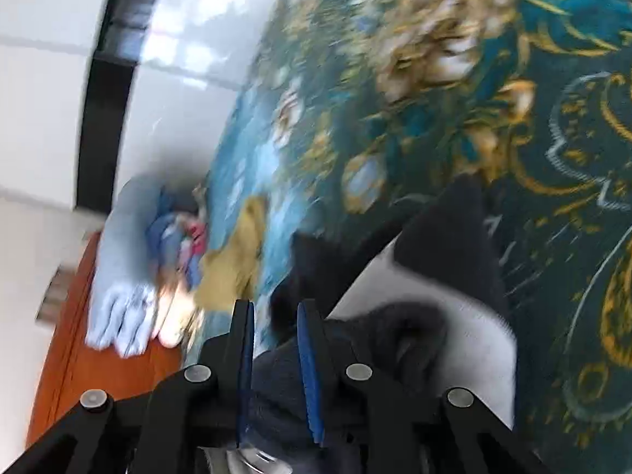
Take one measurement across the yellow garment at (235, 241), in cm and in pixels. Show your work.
Actual size ≈ 22.4 cm
Edge pixels: (221, 311), (244, 203)
Size in pixels = sqrt((244 - 221)^2 + (311 - 203)^2) = 110 px
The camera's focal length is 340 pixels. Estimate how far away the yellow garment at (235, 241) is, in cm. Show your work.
Distance from the camera = focal length * actual size / size in pixels = 340 * 22.4 / 110 = 69.2 cm
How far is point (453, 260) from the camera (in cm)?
16.2
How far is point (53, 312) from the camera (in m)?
1.413
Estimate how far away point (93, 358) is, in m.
1.190
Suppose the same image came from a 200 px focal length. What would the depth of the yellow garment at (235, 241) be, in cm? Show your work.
Distance from the camera = focal length * actual size / size in pixels = 200 * 22.4 / 110 = 40.7 cm
